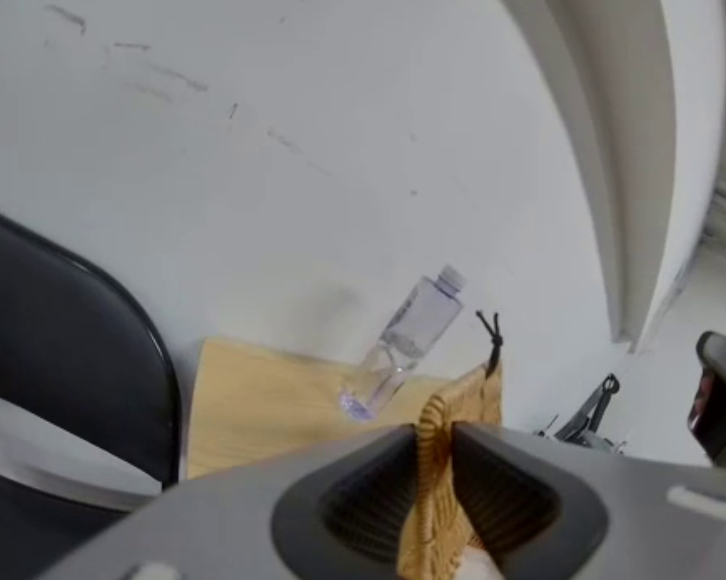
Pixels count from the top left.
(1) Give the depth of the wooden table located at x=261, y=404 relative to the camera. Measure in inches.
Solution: Approximately 10.4 inches.
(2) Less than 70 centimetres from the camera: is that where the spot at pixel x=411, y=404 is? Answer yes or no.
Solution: yes
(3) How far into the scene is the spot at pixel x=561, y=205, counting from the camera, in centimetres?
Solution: Maybe 41.9 centimetres.
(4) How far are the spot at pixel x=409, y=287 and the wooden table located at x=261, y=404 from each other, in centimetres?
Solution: Around 25.7 centimetres.
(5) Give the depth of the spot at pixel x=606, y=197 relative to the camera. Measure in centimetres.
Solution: 46.1 centimetres, roughly.
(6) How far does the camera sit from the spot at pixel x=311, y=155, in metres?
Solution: Close to 0.258 metres.
